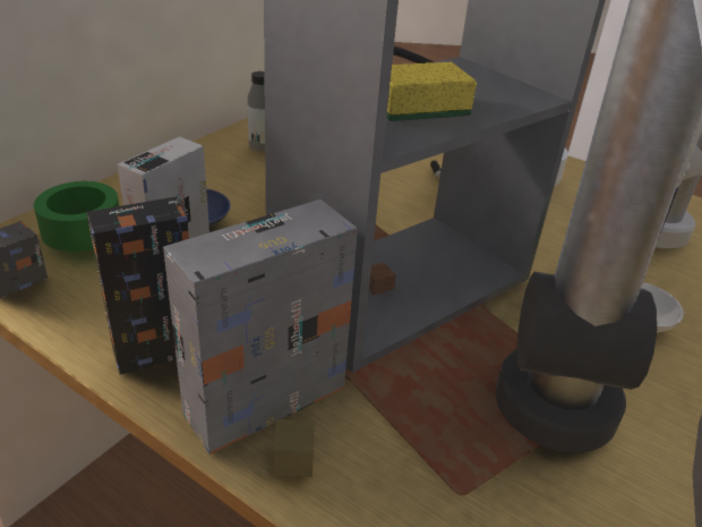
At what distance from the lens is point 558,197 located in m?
1.075

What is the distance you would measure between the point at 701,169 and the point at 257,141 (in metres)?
0.692

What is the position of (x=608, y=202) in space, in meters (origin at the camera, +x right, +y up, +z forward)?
(0.211, 0.050, 0.535)

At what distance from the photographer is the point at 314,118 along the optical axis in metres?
0.613

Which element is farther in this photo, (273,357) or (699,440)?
(273,357)

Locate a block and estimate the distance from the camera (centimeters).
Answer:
[382, 279], 80.0 centimeters

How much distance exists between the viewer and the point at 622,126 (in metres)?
0.509

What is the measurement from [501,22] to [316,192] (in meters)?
0.319

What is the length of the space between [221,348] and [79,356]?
0.803ft

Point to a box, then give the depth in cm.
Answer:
(260, 319), 56.5 cm

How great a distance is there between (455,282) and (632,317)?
0.281m

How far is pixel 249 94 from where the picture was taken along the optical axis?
109.6 centimetres

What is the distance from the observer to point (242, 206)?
3.237 feet

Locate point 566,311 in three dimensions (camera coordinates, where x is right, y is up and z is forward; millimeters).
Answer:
(195, -43, 591)

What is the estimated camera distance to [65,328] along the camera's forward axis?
0.746 meters

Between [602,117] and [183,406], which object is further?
[183,406]

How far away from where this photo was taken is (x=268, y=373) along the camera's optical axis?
60.9 cm

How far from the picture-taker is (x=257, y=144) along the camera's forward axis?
1.136m

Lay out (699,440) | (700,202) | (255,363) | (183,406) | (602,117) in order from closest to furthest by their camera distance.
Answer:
(699,440)
(602,117)
(255,363)
(183,406)
(700,202)
